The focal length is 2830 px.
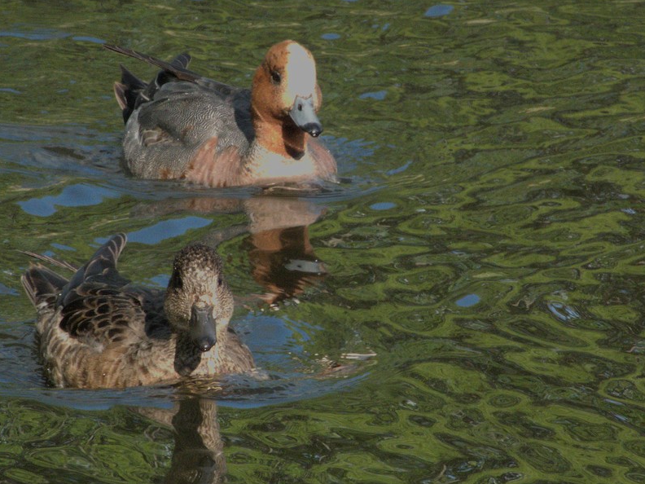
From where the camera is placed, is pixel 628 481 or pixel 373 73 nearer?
pixel 628 481

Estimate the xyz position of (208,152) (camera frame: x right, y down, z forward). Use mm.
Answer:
(-883, -693, 21957)

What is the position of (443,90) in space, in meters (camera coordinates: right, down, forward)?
(1.02, -1.28, 23.83)

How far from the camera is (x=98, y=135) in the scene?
23.8 m

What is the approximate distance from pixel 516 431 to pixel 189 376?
6.58 feet

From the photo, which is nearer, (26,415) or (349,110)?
(26,415)

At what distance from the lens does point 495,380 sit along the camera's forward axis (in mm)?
14062

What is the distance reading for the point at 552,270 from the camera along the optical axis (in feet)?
55.0

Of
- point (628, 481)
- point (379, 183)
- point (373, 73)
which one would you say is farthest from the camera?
point (373, 73)

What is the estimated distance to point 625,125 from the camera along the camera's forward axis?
21.6m

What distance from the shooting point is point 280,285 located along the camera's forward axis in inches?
680

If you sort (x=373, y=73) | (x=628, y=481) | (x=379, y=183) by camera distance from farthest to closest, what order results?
1. (x=373, y=73)
2. (x=379, y=183)
3. (x=628, y=481)

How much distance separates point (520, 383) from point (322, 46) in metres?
12.1

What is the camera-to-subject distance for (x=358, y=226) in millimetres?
19053

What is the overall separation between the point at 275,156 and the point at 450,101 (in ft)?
7.40

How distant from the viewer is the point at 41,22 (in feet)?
86.6

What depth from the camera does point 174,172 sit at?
71.9 feet

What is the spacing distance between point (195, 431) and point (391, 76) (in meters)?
11.7

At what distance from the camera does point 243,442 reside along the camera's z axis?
510 inches

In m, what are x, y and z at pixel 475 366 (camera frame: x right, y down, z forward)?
(0.78, 0.63, 14.36)

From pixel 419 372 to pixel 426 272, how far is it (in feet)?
8.72

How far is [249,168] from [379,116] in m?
2.08
